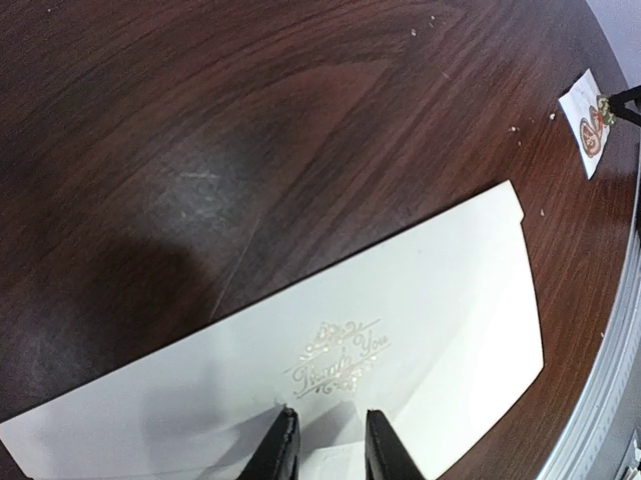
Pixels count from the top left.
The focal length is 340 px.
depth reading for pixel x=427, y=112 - 127 millimetres
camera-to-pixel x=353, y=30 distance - 113 millimetres
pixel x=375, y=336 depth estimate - 112 millimetres
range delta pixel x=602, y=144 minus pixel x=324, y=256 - 123 millimetres
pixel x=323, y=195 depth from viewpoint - 106 millimetres
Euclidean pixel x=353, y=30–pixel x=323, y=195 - 70 millimetres
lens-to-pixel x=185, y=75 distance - 87 millimetres
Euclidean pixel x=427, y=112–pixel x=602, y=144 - 236 millimetres
